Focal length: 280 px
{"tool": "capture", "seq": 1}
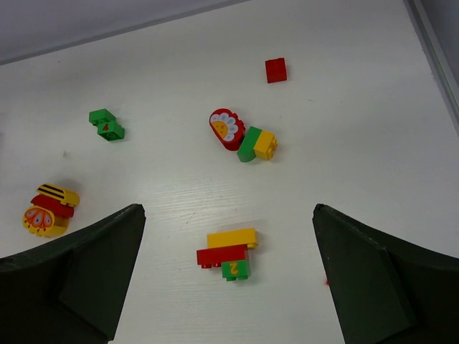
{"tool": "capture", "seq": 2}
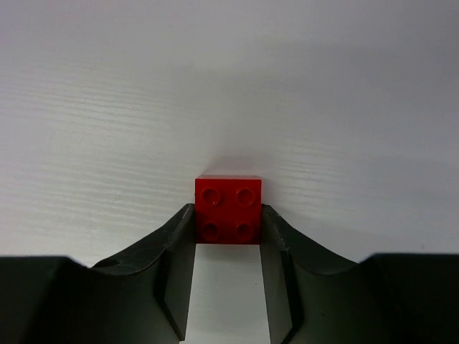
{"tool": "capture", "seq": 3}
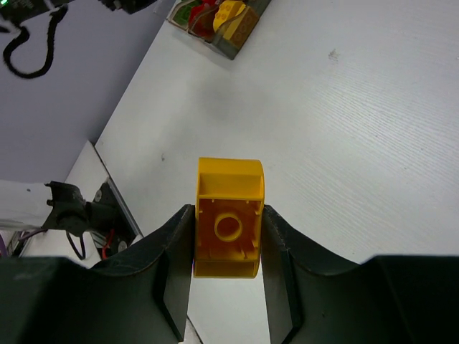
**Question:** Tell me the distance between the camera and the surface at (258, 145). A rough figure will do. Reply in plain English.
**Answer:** 43 centimetres.

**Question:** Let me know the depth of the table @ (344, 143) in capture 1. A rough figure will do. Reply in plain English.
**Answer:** Somewhere near 40 centimetres.

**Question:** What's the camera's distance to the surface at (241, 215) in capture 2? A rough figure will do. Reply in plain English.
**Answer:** I'd say 13 centimetres.

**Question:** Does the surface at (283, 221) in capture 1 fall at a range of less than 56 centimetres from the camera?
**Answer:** Yes

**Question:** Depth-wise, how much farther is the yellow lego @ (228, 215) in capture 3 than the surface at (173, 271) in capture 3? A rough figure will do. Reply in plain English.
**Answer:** Just about 4 centimetres.

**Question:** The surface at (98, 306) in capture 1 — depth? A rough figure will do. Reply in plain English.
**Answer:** Estimated at 10 centimetres.

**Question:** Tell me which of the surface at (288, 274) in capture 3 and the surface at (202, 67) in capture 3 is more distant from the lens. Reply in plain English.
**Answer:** The surface at (202, 67) in capture 3 is deeper.

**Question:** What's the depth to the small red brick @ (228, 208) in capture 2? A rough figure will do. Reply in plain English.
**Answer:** It's roughly 13 centimetres from the lens.

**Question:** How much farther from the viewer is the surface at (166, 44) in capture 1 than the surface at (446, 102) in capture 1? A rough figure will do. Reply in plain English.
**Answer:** The gap is 15 centimetres.

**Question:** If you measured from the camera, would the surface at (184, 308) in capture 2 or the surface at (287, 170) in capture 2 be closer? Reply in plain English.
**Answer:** The surface at (184, 308) in capture 2, by the look of it.

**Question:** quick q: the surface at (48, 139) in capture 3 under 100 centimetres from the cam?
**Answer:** Yes

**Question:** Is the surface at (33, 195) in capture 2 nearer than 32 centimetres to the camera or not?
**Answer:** Yes

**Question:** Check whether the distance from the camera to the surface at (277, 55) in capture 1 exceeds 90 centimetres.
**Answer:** No

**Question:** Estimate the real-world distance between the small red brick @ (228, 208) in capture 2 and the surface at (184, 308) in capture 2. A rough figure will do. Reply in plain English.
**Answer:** Straight line: 5 centimetres.

